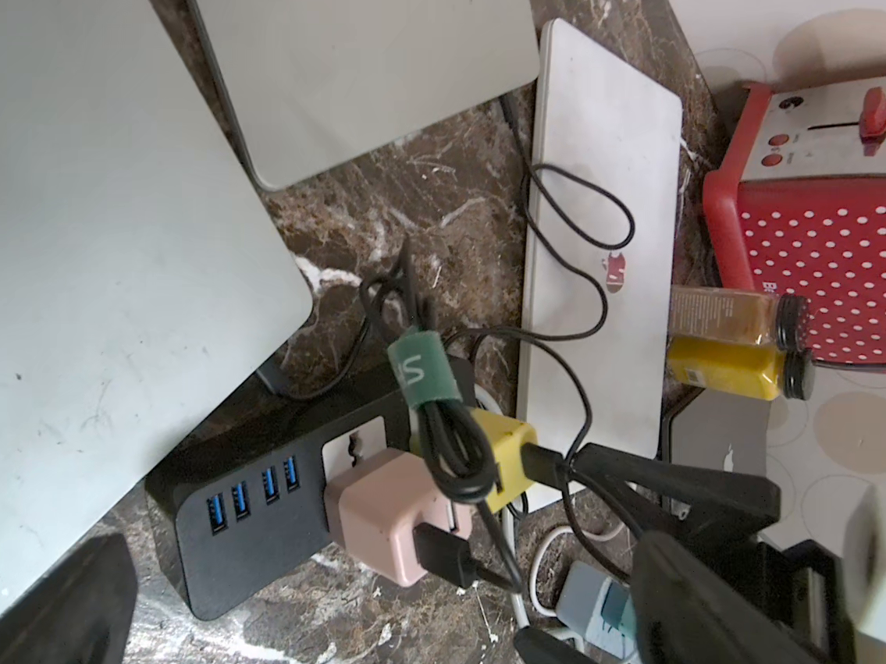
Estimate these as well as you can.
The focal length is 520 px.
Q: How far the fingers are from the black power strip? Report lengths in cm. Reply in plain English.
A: Around 11.4 centimetres to the black power strip.
